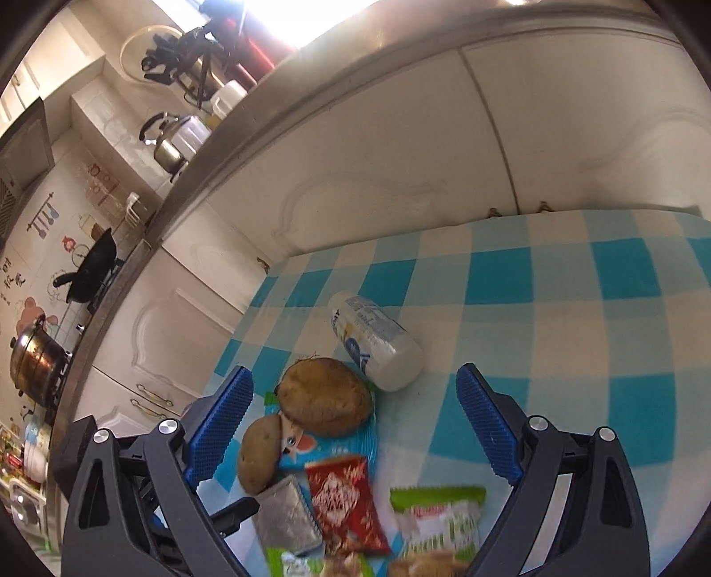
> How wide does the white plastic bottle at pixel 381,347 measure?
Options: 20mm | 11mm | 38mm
38mm
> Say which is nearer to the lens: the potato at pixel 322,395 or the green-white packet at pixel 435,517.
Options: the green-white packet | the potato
the green-white packet
